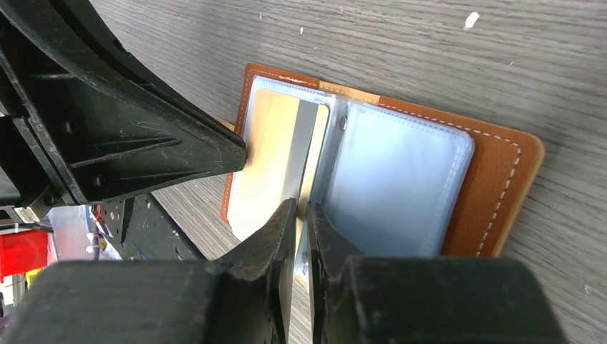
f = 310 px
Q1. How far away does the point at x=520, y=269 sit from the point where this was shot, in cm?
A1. 3.3

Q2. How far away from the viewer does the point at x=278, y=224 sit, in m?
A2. 0.108

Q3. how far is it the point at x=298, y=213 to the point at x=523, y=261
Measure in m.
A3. 0.090

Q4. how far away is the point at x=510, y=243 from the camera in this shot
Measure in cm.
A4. 10.4

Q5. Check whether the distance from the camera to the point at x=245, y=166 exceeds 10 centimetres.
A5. yes

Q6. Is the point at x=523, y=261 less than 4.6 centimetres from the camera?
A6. no

